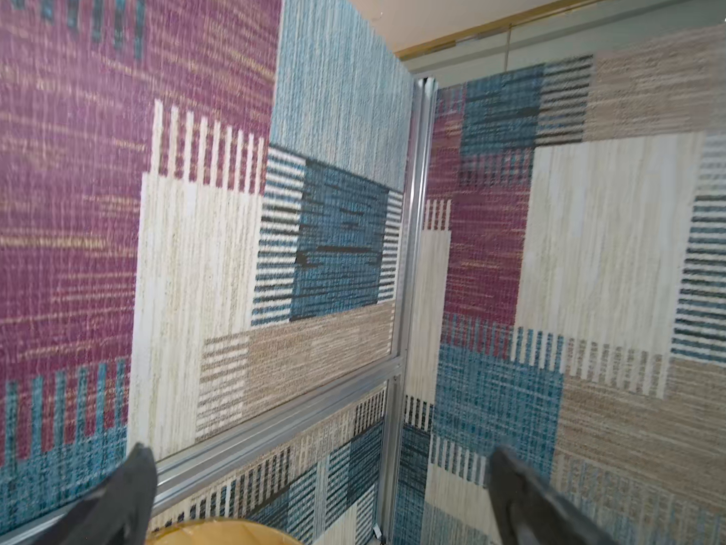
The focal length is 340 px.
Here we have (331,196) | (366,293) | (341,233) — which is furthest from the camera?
(366,293)

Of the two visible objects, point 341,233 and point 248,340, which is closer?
point 248,340

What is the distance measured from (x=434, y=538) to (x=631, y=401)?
0.472 meters

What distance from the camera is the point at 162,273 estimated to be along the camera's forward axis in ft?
0.984

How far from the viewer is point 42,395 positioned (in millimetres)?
234

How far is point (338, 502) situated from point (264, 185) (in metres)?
0.586

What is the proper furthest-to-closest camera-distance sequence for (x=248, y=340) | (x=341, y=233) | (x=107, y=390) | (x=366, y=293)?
1. (x=366, y=293)
2. (x=341, y=233)
3. (x=248, y=340)
4. (x=107, y=390)

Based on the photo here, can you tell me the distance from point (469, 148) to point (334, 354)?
0.454m

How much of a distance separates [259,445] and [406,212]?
1.647ft

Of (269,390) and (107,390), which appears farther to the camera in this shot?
(269,390)

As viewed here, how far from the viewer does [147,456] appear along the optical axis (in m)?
0.083

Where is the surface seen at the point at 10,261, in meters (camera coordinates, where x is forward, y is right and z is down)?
(0.205, -0.247, -0.007)

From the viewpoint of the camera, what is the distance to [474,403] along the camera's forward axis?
0.704 m

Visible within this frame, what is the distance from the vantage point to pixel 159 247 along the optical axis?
29.3 cm

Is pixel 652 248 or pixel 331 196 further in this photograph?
pixel 652 248

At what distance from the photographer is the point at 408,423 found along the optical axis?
783 mm

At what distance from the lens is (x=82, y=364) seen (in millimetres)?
255

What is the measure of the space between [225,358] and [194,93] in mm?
267

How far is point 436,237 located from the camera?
73.1 cm

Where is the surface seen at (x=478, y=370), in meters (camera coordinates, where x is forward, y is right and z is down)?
(0.698, 0.219, 0.179)

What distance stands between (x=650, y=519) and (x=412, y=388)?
0.395 meters

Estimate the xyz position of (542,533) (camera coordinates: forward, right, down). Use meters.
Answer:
(0.079, 0.038, 0.053)

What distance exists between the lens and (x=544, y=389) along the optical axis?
640mm
